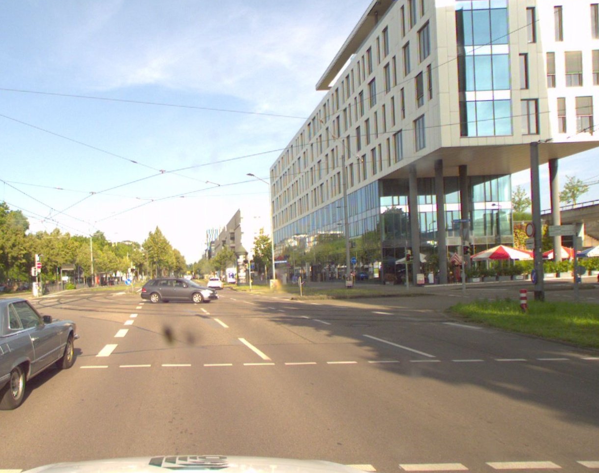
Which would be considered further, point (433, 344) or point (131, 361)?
point (433, 344)

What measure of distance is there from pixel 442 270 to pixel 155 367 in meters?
39.7

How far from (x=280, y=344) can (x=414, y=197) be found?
37.7 m

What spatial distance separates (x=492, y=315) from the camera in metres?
15.4

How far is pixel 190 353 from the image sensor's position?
29.2ft

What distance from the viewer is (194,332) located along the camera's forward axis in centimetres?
1216

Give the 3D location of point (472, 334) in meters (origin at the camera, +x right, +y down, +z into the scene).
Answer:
(3.78, 2.27, 12.15)

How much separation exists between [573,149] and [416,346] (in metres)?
42.1

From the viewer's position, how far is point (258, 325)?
13.8 meters

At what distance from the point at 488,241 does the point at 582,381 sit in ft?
162

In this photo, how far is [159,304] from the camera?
2497cm

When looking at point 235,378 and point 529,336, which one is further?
point 529,336

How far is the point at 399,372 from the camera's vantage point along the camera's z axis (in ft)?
24.8

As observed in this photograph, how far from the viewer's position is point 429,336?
38.8ft

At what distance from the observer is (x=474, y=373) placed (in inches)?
304

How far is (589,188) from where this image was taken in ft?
229

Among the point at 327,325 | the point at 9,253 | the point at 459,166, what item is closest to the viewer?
the point at 327,325

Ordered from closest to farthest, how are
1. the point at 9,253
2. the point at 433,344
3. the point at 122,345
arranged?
the point at 122,345 → the point at 433,344 → the point at 9,253

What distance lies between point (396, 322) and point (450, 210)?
41389mm

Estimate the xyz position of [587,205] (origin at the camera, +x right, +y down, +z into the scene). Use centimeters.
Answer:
(2817, -277, 5820)

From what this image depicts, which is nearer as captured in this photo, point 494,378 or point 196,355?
point 494,378

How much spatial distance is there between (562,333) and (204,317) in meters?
9.78

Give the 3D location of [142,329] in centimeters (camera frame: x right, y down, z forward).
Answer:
(-446, 259, 1283)
